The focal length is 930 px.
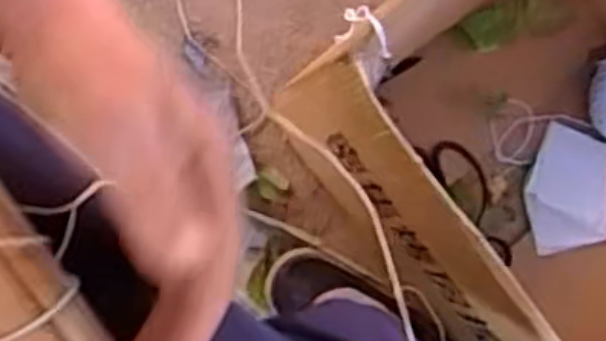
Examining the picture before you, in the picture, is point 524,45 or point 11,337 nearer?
point 11,337

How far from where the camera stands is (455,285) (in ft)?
2.591

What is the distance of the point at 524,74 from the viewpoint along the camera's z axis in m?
0.977

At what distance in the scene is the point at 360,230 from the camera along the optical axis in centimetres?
89.2

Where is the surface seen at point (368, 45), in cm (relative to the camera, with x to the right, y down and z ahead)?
(4.8, -9.3, 69.5)

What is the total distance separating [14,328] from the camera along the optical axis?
0.300 meters

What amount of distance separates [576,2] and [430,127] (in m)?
0.200

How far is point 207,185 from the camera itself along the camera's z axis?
1.005 feet

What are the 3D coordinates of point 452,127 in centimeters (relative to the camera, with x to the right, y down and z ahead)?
(14.9, -4.3, 94.1)

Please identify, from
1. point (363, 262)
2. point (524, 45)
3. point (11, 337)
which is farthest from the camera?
point (524, 45)

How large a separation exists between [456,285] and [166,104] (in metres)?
0.532

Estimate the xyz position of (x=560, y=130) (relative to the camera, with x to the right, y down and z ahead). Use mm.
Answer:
(263, -41, 973)

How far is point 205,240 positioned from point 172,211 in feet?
0.048

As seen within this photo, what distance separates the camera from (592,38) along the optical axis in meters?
0.971

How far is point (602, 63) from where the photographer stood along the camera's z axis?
0.940m

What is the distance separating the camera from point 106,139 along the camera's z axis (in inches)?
11.58

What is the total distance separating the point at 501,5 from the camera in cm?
94.8

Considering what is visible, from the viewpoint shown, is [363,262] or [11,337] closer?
[11,337]

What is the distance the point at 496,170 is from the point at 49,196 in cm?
64.5

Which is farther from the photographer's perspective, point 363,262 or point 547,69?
point 547,69

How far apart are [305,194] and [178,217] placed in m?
0.599

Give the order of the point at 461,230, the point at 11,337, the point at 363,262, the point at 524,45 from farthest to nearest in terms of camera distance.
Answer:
the point at 524,45 > the point at 363,262 > the point at 461,230 > the point at 11,337

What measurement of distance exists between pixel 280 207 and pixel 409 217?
0.525ft
